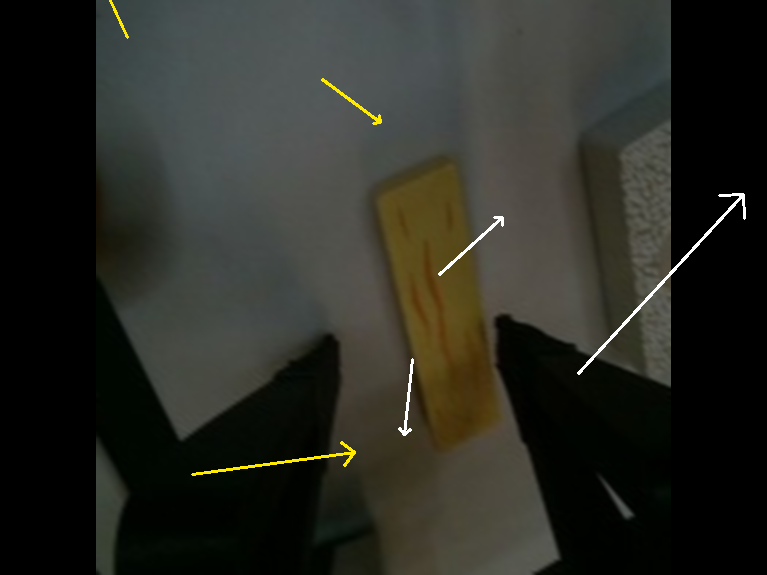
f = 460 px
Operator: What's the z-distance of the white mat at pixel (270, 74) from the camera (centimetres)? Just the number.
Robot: 12.5
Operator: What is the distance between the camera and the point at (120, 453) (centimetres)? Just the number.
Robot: 15.3
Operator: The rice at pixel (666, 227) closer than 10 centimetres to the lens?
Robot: no
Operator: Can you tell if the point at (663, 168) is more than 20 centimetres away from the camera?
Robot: no
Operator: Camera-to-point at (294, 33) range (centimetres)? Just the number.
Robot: 12.3
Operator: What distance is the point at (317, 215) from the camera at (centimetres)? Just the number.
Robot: 13.8
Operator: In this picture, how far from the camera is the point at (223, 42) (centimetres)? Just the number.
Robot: 12.2
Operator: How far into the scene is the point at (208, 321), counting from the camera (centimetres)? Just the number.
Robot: 14.4
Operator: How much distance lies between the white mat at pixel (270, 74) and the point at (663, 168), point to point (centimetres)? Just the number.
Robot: 11.4
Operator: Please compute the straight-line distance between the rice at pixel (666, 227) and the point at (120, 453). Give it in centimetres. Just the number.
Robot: 18.0
